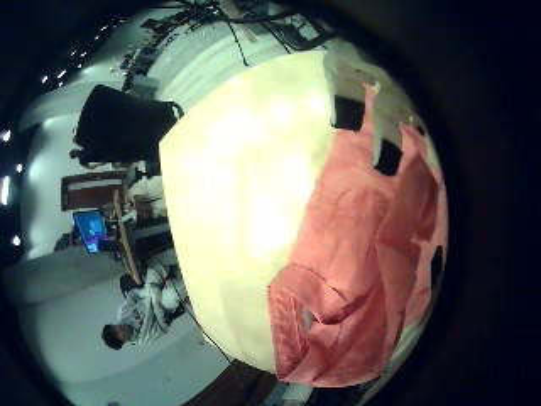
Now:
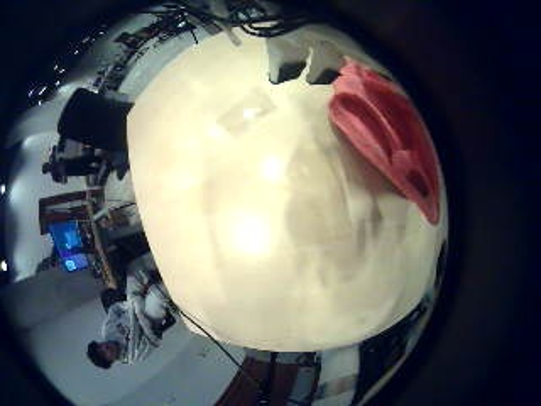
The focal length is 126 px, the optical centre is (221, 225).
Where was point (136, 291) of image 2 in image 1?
[154, 282]
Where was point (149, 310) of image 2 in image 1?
[164, 301]
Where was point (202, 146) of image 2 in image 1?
[249, 261]
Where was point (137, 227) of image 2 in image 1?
[164, 228]
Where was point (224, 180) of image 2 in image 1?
[260, 294]
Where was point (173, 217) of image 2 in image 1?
[213, 286]
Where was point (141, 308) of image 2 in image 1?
[157, 299]
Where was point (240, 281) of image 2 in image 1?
[253, 338]
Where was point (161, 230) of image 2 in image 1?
[199, 286]
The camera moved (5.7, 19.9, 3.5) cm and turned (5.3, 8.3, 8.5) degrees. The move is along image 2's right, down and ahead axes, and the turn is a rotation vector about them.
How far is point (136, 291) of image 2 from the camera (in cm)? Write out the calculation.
Match in image 1: (154, 282)
Lens distortion: too large to triangulate
Depth ≈ 96.5 cm
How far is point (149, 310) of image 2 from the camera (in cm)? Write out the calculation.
Match in image 1: (164, 301)
Lens distortion: too large to triangulate
Depth ≈ 88.0 cm
